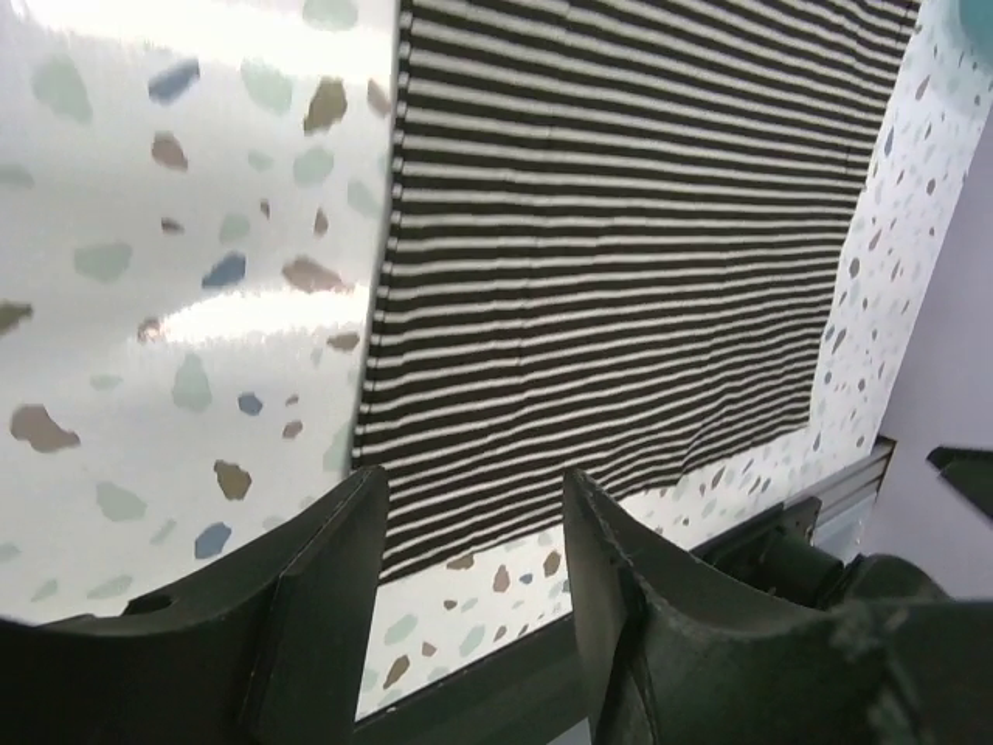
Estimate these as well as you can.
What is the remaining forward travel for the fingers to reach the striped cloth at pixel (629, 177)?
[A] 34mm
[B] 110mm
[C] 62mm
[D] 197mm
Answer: [D]
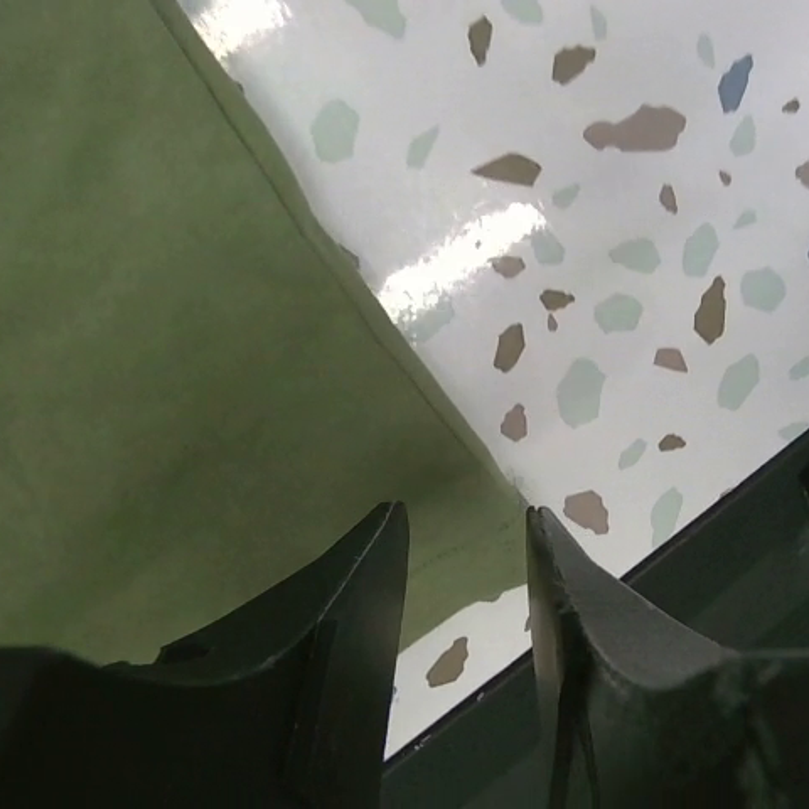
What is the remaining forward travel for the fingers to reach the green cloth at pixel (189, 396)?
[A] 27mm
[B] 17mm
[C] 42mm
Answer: [A]
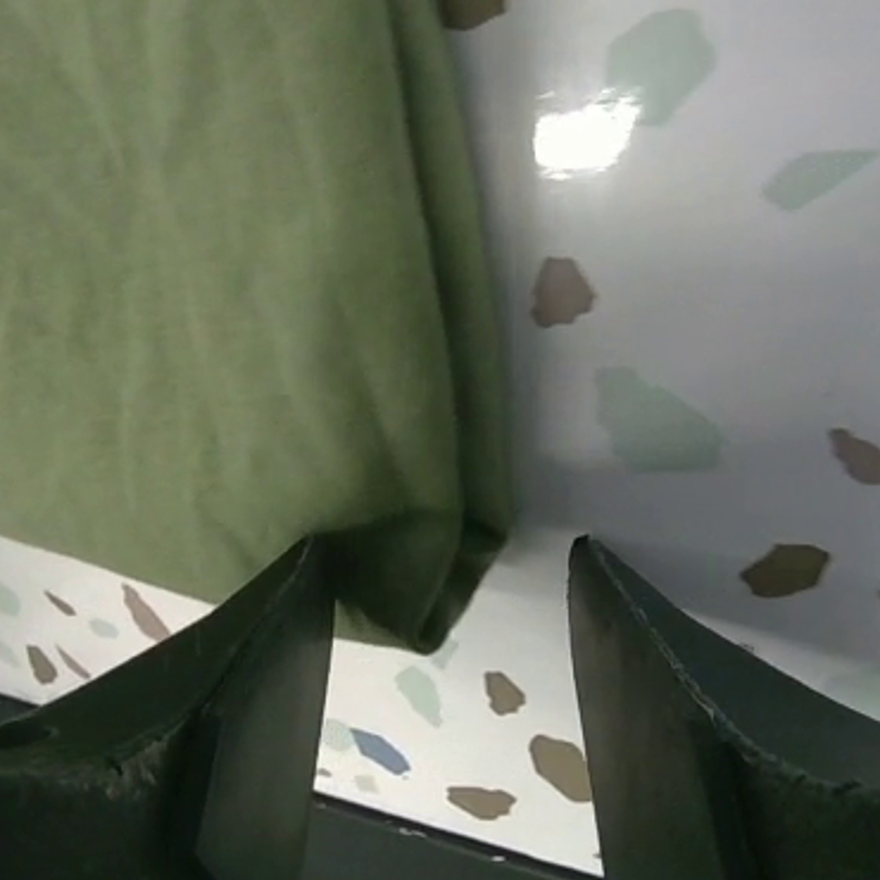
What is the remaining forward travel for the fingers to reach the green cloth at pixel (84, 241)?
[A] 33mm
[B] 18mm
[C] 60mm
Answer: [A]
